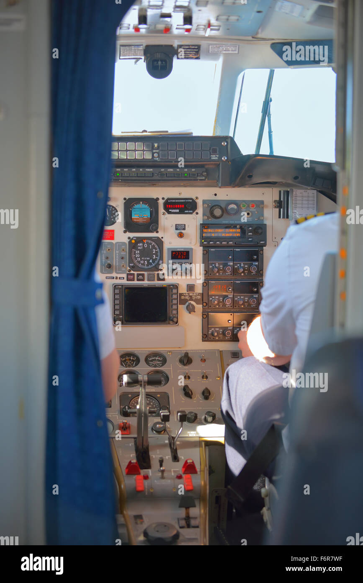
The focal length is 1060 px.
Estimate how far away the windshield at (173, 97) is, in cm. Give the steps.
Endpoints: (114, 97), (217, 97)
True size: about 24.5 cm
Apparent size = 217 - 114 = 103 px
Depth = focal length * true size / apparent size = 1060 * 24.5 / 103 = 252.1 cm
